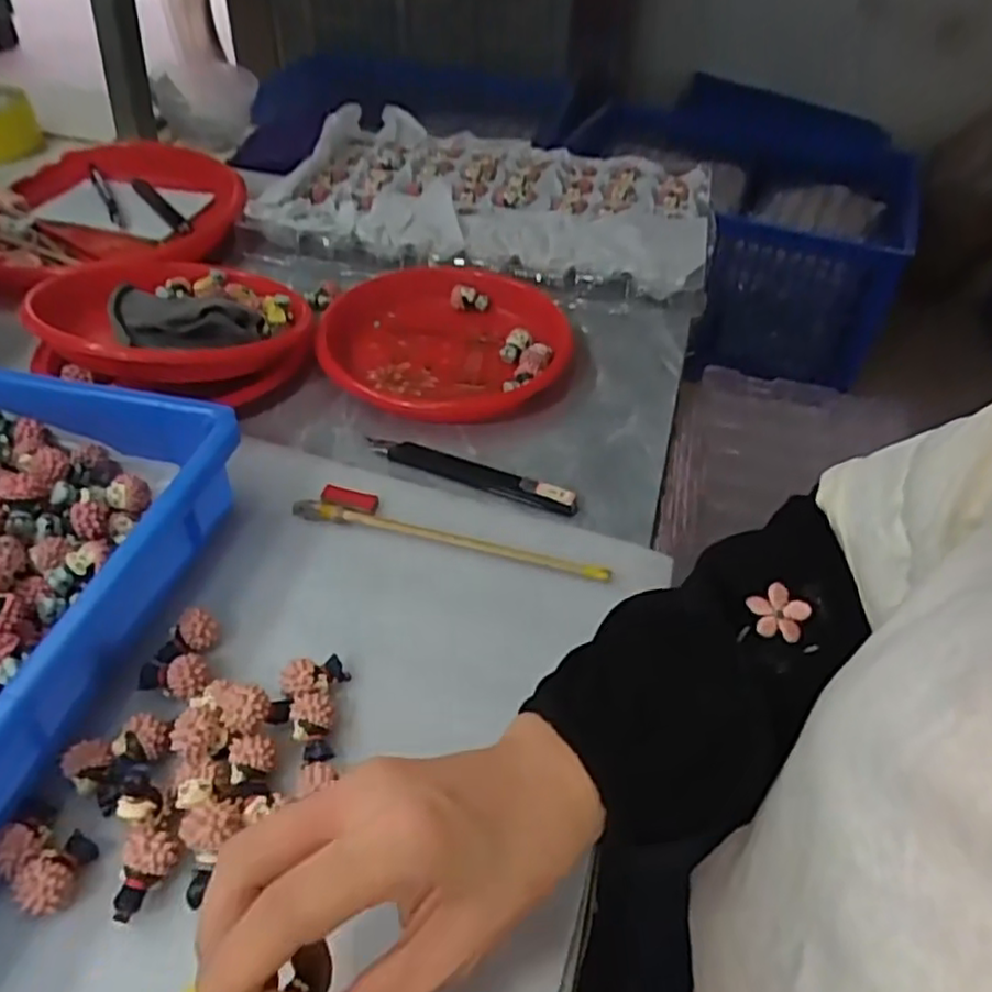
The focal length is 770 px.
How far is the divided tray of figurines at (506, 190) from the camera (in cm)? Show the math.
Edges: (263, 192), (704, 275)
Real size across the line of sight ≈ 42.2 cm
Apparent size = √((704 - 263)² + (275 - 192)²) = 449 px
Distance from the camera = focal length × real size / apparent size = 770 × 42.2 / 449 = 72.4 cm
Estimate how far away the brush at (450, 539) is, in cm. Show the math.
Edges: (293, 507), (612, 575)
Real size across the line of sight ≈ 18.2 cm
Apparent size = √((612 - 293)² + (575 - 507)²) = 326 px
Distance from the camera = focal length × real size / apparent size = 770 × 18.2 / 326 = 43.0 cm
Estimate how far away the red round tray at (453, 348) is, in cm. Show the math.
Edges: (315, 343), (574, 343)
Real size across the line of sight ≈ 19.0 cm
Apparent size = 574 - 315 = 259 px
Distance from the camera = focal length × real size / apparent size = 770 × 19.0 / 259 = 56.5 cm
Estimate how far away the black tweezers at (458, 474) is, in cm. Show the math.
Edges: (367, 442), (577, 506)
Real size across the line of sight ≈ 13.4 cm
Apparent size = √((577 - 367)² + (506 - 442)²) = 220 px
Distance from the camera = focal length × real size / apparent size = 770 × 13.4 / 220 = 46.9 cm
